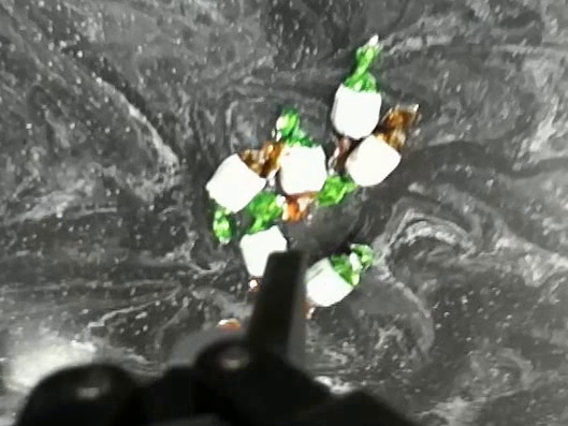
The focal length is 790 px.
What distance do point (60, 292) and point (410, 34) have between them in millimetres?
208

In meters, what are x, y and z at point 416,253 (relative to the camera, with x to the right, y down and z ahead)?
(0.067, 0.021, 0.394)

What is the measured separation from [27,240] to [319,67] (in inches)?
6.29

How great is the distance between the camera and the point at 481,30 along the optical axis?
350 millimetres

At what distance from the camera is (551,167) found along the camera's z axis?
37.7cm

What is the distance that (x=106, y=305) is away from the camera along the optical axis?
15.73 inches

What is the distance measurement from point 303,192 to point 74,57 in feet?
0.382

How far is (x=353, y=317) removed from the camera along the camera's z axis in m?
0.406

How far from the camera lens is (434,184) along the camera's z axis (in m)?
0.379

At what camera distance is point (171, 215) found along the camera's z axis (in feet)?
1.254

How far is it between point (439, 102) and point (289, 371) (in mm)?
270

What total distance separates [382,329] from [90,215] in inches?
6.16

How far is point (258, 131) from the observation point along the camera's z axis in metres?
0.367

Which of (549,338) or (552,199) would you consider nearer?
(552,199)

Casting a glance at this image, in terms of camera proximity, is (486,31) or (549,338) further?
(549,338)

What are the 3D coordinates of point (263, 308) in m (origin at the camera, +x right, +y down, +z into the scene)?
(-0.003, 0.016, 0.133)

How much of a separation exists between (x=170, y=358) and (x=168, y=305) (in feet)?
0.101

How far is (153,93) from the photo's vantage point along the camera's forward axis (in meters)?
0.360

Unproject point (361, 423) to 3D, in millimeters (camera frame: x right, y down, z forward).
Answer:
(9, 25, 93)

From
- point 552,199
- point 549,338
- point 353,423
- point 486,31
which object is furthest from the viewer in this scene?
point 549,338

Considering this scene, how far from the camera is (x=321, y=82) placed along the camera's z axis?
358 mm

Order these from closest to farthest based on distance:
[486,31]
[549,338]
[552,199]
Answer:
[486,31]
[552,199]
[549,338]
